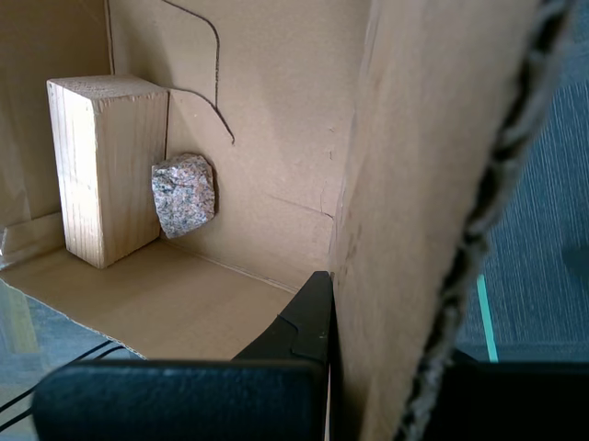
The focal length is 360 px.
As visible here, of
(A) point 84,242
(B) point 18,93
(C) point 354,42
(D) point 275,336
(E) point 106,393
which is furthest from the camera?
(A) point 84,242

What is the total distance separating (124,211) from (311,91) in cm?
14.6

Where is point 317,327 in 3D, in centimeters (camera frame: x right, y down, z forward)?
(0.2, 2.0, 7.0)

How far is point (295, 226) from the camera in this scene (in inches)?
9.24

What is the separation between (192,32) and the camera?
8.38 inches

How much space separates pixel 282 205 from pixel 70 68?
0.16m

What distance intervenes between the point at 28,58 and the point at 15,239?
115 mm

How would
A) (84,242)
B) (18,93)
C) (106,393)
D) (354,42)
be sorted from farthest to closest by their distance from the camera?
(84,242) → (18,93) → (354,42) → (106,393)

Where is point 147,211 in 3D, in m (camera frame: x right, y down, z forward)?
(-0.112, -0.011, 0.259)

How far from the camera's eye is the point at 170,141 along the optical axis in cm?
24.8

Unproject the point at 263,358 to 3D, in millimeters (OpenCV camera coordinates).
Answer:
(-7, 21, 59)

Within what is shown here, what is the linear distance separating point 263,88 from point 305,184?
0.197 feet

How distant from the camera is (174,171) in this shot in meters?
0.23

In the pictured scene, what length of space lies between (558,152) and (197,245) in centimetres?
23.3

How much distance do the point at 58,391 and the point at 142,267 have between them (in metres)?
0.24

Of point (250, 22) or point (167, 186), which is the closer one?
point (250, 22)

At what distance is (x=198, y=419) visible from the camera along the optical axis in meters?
0.04

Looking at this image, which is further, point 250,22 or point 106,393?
point 250,22

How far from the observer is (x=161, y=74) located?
234 mm

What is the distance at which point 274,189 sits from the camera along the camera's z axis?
0.23 m

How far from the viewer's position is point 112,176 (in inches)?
8.67

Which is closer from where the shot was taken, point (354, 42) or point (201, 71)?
point (354, 42)

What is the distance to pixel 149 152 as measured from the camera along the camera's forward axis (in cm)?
23.6
